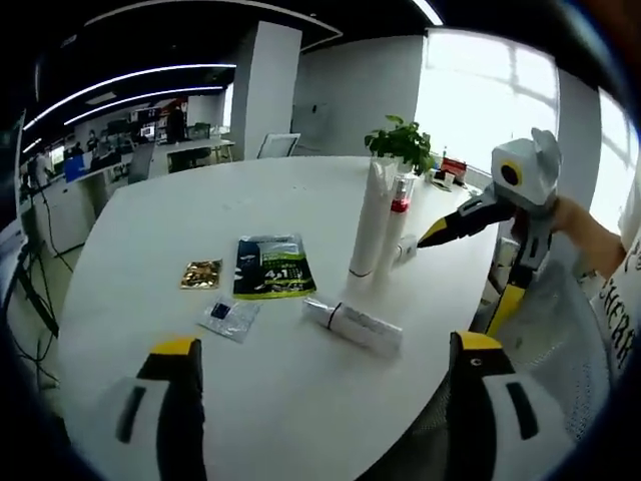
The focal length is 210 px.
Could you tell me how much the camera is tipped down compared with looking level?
31°
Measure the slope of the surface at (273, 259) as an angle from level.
2°
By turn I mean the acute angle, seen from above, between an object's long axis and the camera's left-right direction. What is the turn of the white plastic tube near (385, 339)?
29°
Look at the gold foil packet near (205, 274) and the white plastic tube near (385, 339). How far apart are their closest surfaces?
0.130 meters
